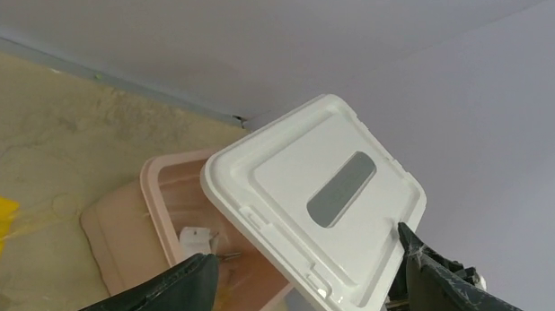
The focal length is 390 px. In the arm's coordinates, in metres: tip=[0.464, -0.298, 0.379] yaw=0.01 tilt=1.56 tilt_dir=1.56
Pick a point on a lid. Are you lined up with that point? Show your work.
Lid: at (312, 190)
Where the gripper would land, going straight down: left of the image
Gap right in the image ≈ 0.139 m
Gap up in the image ≈ 0.182 m
Image right, in the arm's axes = (cos(yaw), sin(yaw)) = (cos(0.01), sin(0.01)) = (1.000, 0.010)
Image up, in the arm's axes = (-sin(yaw), cos(yaw)) = (-0.010, 1.000)
Move = gap right · image right + gap up · image up = 0.139 · (1.000, 0.010) + 0.182 · (-0.010, 1.000) = (0.137, 0.183) m
Target = tip + move = (0.464, -0.298) + (0.137, 0.183) = (0.601, -0.115) m
Distance to move = √(0.137² + 0.183²) = 0.229 m
Lined up (within 0.02 m)? 0.229 ≥ 0.02, so no
